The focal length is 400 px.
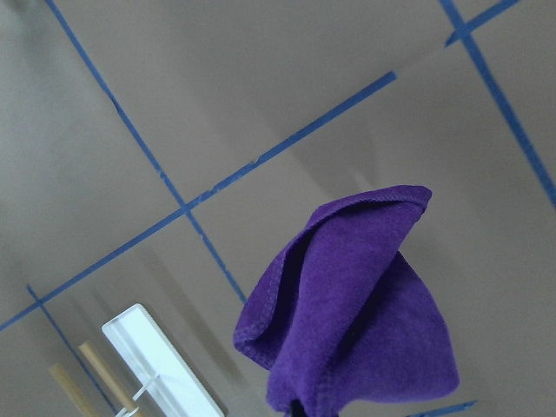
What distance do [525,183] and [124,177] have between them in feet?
1.65

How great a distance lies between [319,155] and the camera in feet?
1.54

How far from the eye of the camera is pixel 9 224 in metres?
0.71

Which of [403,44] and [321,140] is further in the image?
[321,140]

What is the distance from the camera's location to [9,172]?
0.67m

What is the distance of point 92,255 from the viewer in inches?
25.81

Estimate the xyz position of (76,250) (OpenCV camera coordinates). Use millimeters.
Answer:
(-335, 72, 665)

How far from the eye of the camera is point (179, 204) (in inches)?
22.14

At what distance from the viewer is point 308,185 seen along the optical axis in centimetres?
48.6

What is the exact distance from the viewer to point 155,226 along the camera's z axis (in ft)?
1.94

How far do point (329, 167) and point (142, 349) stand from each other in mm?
460

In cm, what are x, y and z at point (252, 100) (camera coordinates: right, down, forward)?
(-3.2, -12.7, 47.7)

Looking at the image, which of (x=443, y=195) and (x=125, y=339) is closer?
(x=443, y=195)

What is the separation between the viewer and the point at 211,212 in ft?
1.80

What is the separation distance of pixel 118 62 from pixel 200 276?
0.31 m

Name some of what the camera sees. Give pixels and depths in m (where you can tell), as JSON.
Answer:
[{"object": "rack", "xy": [155, 356], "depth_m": 0.673}, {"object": "towel", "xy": [357, 321]}]

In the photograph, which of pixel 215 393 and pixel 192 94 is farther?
pixel 215 393

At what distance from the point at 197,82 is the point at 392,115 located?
9.35 inches
